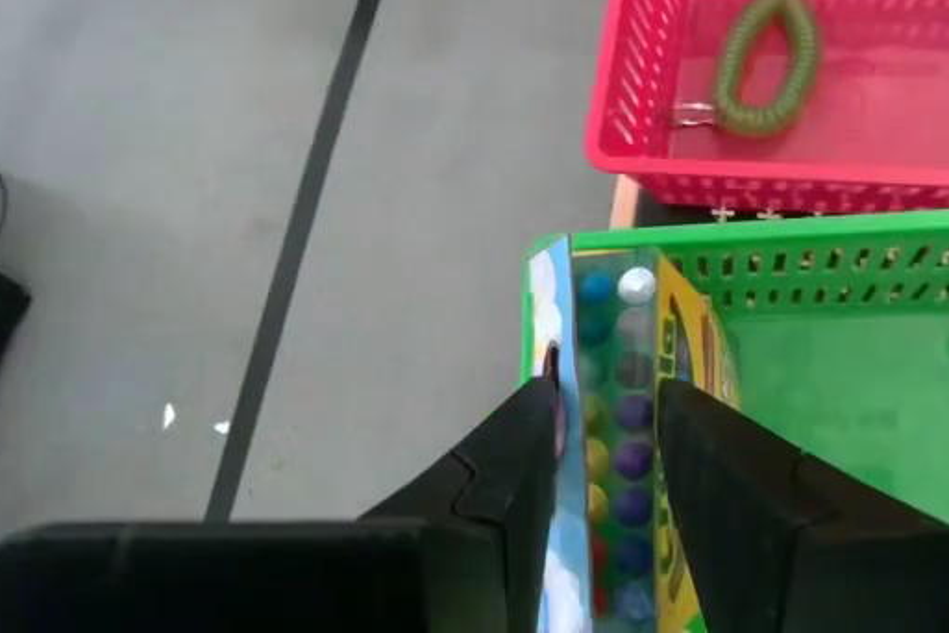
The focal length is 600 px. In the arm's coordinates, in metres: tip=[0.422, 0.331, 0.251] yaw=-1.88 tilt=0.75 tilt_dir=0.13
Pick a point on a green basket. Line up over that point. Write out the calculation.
Green basket: pixel (933, 328)
Going straight down, the gripper lands at: (609, 409)
Offset right in the image: about 0.075 m
Offset up in the image: about 0.035 m
Image right, in the arm's axes = (cos(yaw), sin(yaw)) = (cos(-1.88), sin(-1.88)) = (-0.304, -0.953)
Image up, in the arm's axes = (-sin(yaw), cos(yaw)) = (0.953, -0.304)
Move = offset right * image right + offset up * image up = 0.075 * (-0.304, -0.953) + 0.035 * (0.953, -0.304) = (0.011, -0.082) m
New position = tip + move = (0.422, 0.331) + (0.011, -0.082) = (0.433, 0.249) m
Distance to move = sqrt(0.011^2 + (-0.082)^2) = 0.083 m
Lined up to begin with (within 0.02 m)? 0.083 >= 0.02, so no
